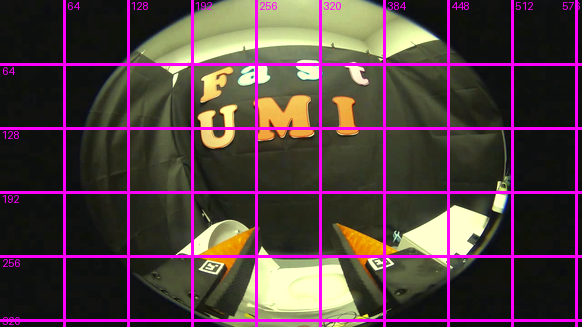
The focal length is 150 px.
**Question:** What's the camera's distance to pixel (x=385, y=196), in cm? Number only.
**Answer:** 100.4

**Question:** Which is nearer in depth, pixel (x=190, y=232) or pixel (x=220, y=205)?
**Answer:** pixel (x=190, y=232)

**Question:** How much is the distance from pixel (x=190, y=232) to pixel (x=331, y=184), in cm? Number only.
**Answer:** 118.1

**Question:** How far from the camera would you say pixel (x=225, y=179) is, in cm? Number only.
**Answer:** 100.6

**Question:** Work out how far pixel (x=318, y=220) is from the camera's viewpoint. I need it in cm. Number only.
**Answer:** 107.4

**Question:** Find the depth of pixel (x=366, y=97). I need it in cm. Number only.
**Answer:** 93.5

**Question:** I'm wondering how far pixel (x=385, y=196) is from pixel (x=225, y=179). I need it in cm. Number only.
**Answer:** 127.0

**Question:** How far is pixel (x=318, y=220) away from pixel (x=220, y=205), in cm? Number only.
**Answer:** 81.8

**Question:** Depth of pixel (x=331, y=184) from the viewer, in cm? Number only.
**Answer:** 100.7

